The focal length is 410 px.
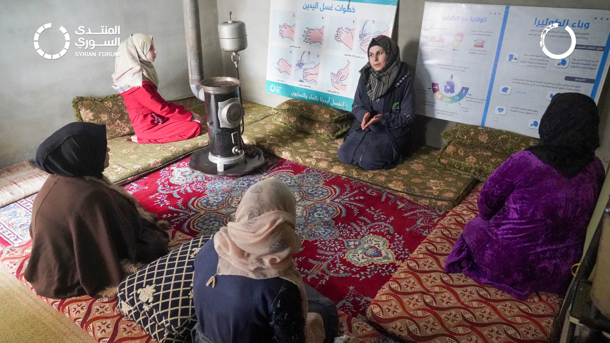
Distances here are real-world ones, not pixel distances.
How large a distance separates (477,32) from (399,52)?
0.69 metres

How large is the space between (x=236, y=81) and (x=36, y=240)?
2036 millimetres

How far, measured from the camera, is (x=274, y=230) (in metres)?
1.36

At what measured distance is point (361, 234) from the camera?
285 centimetres

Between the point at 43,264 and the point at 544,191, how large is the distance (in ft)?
8.17

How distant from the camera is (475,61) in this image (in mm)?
3543

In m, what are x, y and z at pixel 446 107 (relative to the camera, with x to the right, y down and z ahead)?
(1.31, -0.60, 3.79)

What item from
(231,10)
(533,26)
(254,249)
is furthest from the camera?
(231,10)

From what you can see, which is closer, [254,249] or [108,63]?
[254,249]

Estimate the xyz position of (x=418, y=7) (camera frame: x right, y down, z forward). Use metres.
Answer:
(1.04, -1.50, 3.73)

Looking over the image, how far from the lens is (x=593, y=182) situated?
74.0 inches

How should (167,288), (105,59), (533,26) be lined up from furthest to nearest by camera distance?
1. (105,59)
2. (533,26)
3. (167,288)

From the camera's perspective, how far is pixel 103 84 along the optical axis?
170 inches

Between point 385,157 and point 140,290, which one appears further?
point 385,157

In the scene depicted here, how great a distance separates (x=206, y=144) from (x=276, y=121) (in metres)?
0.85

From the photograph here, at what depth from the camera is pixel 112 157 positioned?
3.82m

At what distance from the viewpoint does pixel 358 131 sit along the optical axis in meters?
3.84

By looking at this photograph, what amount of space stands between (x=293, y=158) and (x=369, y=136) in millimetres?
753

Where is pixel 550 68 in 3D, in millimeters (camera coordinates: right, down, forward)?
(1940, -819, 3230)

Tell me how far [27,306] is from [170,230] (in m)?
0.92

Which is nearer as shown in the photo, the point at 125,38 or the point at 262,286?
the point at 262,286

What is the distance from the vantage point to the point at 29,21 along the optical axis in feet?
11.9

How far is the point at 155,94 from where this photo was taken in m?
4.19
